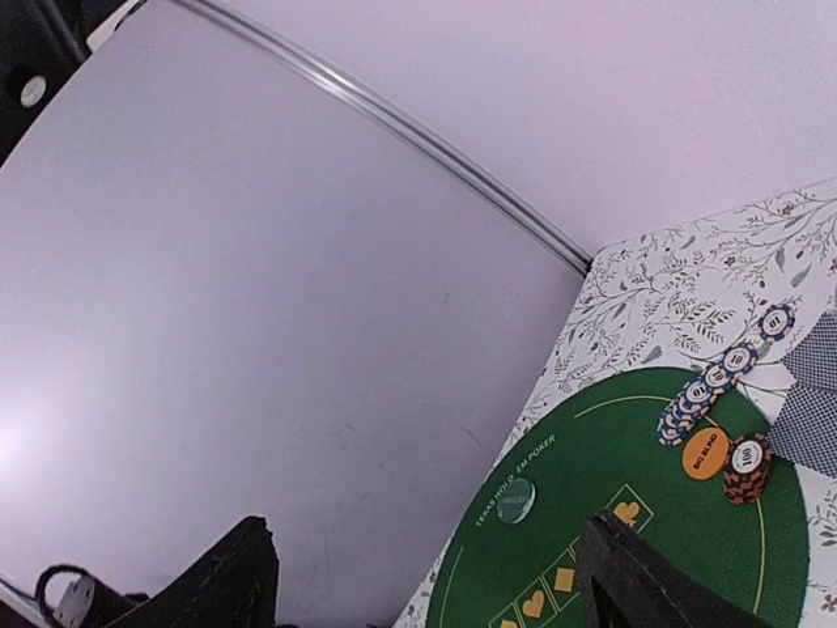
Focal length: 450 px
1. From the fingertips, how far forward (along the gripper axis) is the orange disc? [m] Round it. Return JSON.
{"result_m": 0.18}
2. Do I correct left or right to get aligned with the orange disc? Return JSON.
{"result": "right"}
